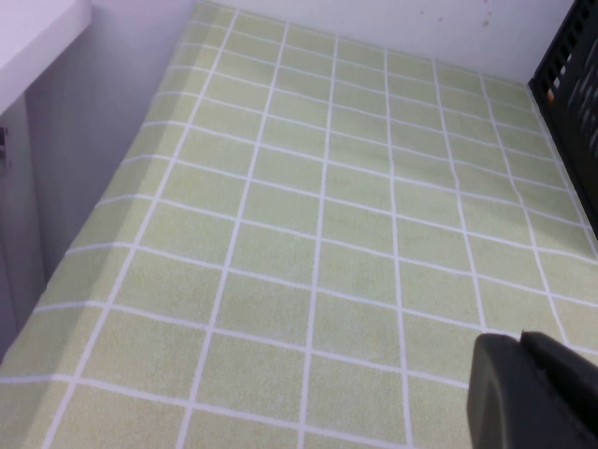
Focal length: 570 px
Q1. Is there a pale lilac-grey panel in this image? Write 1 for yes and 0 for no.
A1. 1

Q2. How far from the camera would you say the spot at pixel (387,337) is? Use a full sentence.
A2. The camera is separated from the spot at pixel (387,337) by 28.4 centimeters.

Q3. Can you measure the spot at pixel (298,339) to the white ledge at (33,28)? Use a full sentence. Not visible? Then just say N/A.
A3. The distance of the spot at pixel (298,339) from the white ledge at (33,28) is about 33.4 centimeters.

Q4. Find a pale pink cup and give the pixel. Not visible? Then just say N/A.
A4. N/A

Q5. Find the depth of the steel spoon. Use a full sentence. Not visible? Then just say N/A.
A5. N/A

